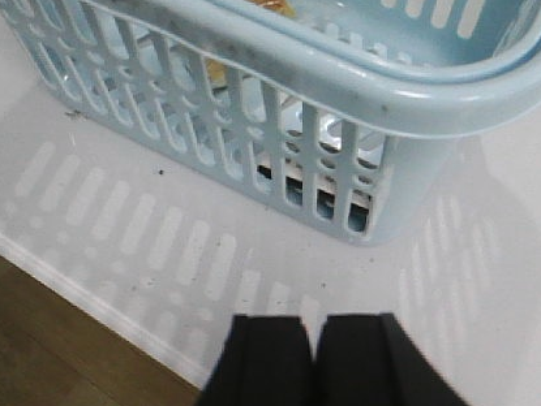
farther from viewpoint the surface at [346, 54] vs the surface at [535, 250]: The surface at [535, 250].
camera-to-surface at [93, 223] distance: 39.3cm.
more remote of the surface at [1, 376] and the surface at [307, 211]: The surface at [1, 376].
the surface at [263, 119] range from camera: 32.0cm.
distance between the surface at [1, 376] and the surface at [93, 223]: 90.0cm.
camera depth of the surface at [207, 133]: 37.0cm.
